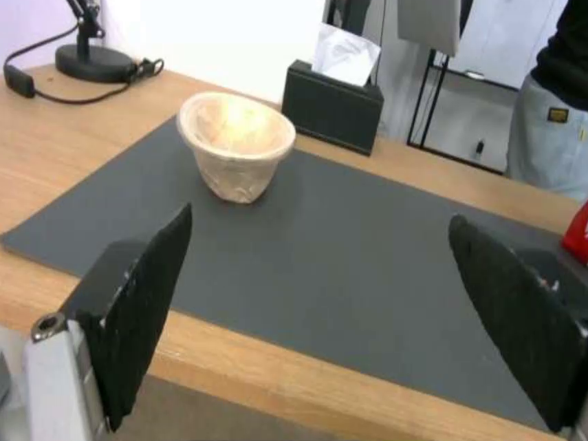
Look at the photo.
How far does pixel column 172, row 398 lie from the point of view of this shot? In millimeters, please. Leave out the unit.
1155
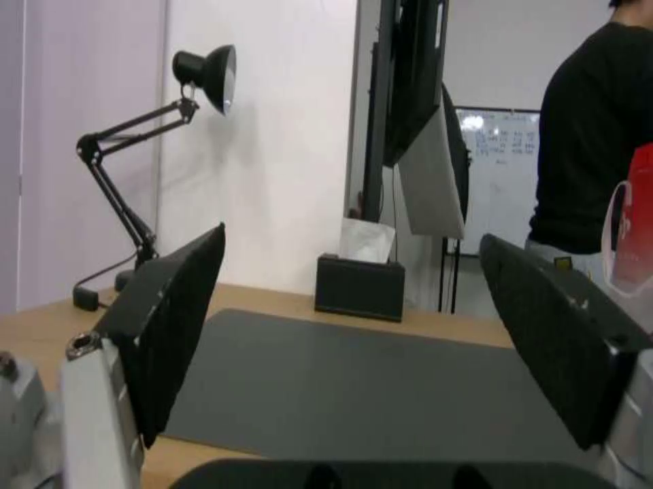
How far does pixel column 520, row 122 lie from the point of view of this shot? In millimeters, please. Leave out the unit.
2630
